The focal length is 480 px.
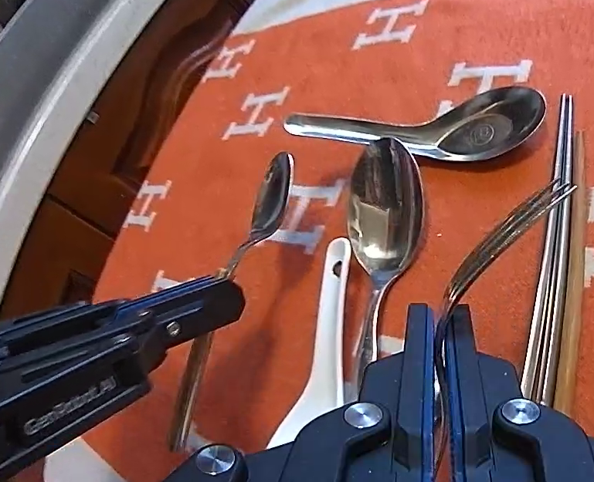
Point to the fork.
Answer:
(506, 235)

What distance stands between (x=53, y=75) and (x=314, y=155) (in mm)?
380

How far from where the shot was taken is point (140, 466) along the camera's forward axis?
0.261 m

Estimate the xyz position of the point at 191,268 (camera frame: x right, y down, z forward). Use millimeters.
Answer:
(-70, 19, 307)

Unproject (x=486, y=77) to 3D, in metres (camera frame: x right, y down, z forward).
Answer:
(0.098, -0.087, 0.226)

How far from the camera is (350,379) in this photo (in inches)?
7.73

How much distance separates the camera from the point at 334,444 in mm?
75

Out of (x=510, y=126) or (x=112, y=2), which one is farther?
(x=112, y=2)

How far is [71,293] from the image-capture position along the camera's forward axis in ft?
1.547

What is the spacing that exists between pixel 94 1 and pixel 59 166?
20.3cm

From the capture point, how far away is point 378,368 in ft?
0.326

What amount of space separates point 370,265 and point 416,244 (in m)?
0.023

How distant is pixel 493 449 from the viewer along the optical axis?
0.233 ft

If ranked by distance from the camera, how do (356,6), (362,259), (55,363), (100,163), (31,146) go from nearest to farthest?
(55,363) → (362,259) → (356,6) → (31,146) → (100,163)

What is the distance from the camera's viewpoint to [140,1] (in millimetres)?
467

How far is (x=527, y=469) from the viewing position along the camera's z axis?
2.56 inches

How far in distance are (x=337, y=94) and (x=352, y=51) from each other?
0.134ft

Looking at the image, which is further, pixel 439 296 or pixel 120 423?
pixel 120 423
